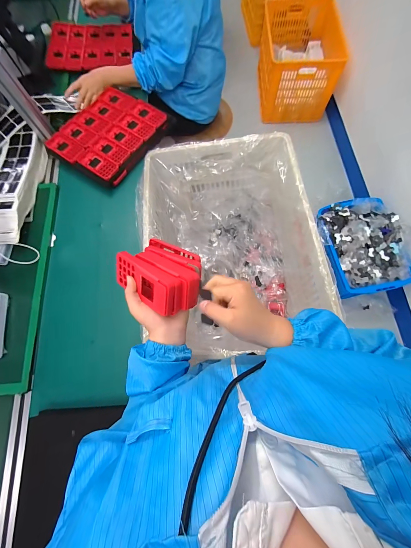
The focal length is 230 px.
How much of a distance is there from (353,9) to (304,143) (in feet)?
2.293

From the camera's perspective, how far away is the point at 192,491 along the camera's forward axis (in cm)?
16.1

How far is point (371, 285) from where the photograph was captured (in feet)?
3.694

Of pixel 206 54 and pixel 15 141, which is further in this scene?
pixel 206 54

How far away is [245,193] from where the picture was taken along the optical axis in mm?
886

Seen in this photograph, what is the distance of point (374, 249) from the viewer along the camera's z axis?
1134 mm

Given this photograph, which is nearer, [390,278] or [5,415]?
[5,415]

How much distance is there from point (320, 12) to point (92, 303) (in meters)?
2.391

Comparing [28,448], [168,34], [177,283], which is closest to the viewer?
[177,283]

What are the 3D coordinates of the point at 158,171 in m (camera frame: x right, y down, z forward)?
(-0.154, -0.339, 0.761)

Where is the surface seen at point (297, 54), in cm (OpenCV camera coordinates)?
(69.0, -165.0, 171.6)

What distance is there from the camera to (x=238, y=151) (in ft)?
2.388

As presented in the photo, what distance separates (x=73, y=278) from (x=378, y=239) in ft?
4.443

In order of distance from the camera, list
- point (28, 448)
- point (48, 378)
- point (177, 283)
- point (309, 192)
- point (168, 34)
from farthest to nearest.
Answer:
1. point (309, 192)
2. point (168, 34)
3. point (48, 378)
4. point (28, 448)
5. point (177, 283)

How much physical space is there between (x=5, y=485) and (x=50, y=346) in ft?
0.963

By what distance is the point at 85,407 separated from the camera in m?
0.619

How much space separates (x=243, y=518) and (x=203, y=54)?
1.189 meters

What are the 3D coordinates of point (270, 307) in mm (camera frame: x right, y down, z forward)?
(239, 123, 843)

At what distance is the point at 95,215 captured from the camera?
2.364 ft

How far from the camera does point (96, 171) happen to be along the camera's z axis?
0.718 meters

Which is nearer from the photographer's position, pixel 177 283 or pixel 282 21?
pixel 177 283

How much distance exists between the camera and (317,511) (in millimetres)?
127

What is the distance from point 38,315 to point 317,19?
247.9cm
